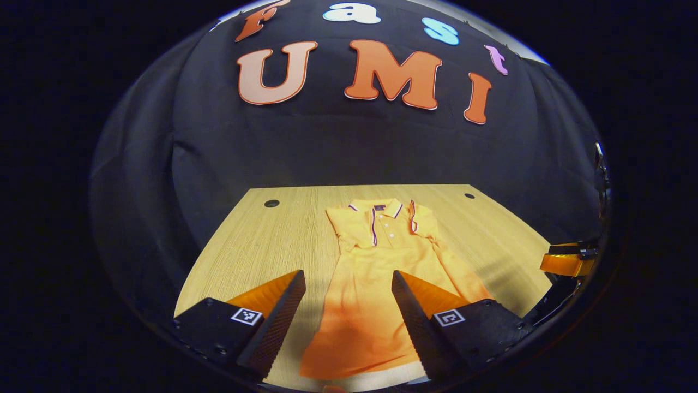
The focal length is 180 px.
Q1. How long would a straight line from pixel [391, 79] to pixel [458, 144] be? (in inches)
A1. 16.7in

Q2. distance pixel [265, 126] and pixel [221, 228]
(in inches)
A2. 16.0in

Q3. Pixel [391, 79] further away than pixel [239, 303]?
A3. yes

Q4. Of pixel [265, 126] and pixel [458, 144], which sits deeper in the scene?
A4. pixel [458, 144]

Q5. How far is pixel [239, 303] located from pixel [355, 299]? (in inches)
A5. 9.2in

Q6. Give me the range from the camera to pixel [355, 299]. (in inches)
A6. 10.1in

Q7. Given pixel [330, 297] and pixel [221, 228], return the one farther from the camera.
A7. pixel [221, 228]

